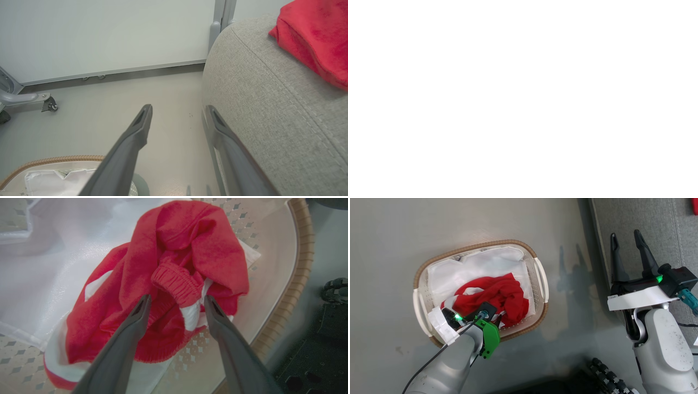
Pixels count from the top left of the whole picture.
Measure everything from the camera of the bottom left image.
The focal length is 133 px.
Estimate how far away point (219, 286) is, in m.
0.114
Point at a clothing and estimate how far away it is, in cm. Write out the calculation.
Pixel: (190, 238)
Opposite edges: (65, 346), (234, 234)
Span in the image = sqrt((234 - 65)^2 + (346 - 234)^2) = 203 px
Physical span ≈ 16.7 cm
Distance from the camera = focal length * physical span / span in the image = 133 * 16.7 / 203 = 10.9 cm
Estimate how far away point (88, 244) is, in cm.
16.7
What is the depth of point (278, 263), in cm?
12.7
